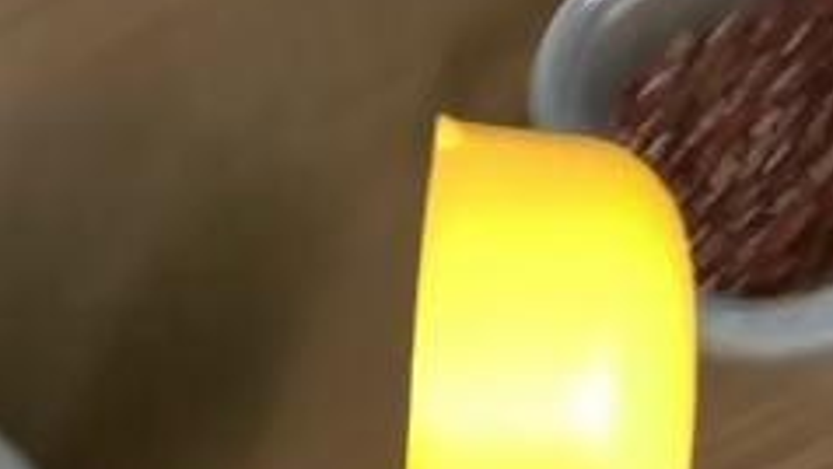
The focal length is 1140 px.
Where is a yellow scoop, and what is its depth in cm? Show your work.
Pixel: (554, 358)
Opposite edges: (415, 380), (691, 397)
Apparent size = √((691 - 415)² + (397 - 380)²) = 277 px
Physical size ≈ 2.8 cm
Depth = focal length × physical size / apparent size = 1140 × 2.8 / 277 = 11.5 cm
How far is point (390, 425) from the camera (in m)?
0.355
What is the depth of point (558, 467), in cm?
10.9
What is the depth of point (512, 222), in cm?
11.6
